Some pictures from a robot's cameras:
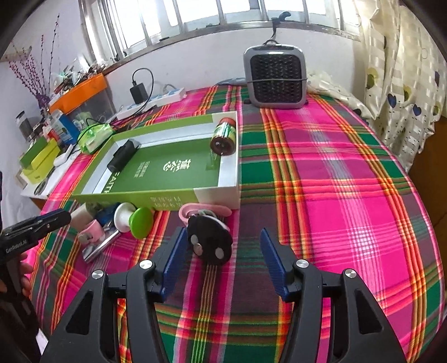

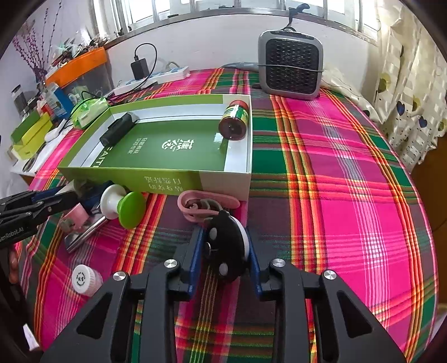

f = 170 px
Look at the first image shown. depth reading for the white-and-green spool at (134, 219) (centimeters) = 15
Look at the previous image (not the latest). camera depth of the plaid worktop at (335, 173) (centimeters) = 17
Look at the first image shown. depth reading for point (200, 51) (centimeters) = 44
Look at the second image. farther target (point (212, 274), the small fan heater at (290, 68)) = small fan heater at (290, 68)
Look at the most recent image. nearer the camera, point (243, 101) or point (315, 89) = point (243, 101)
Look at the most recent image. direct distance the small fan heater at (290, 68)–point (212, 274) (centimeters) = 31
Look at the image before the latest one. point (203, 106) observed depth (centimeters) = 38
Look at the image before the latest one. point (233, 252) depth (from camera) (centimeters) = 14
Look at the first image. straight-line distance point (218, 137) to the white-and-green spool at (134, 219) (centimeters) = 14
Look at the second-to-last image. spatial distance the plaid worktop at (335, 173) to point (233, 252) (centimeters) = 15
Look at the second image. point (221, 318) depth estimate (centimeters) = 9
